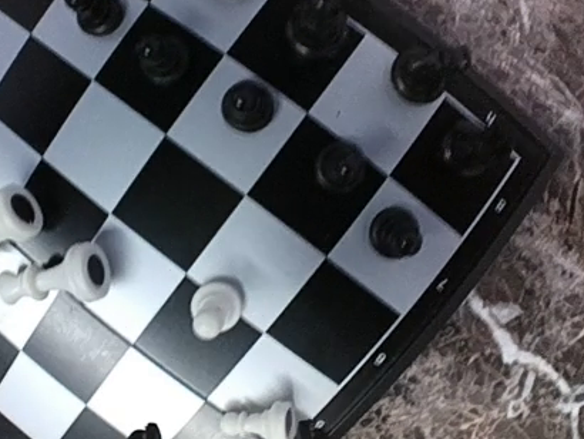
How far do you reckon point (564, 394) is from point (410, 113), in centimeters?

Estimated: 13.4 centimeters.

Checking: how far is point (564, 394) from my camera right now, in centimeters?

Its depth is about 17.6 centimeters.

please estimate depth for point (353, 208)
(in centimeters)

Looks like 15.1 centimeters.

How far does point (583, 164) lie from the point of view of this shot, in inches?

That's 6.5 inches.

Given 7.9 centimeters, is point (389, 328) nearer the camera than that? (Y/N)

N

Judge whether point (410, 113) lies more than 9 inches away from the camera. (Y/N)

N

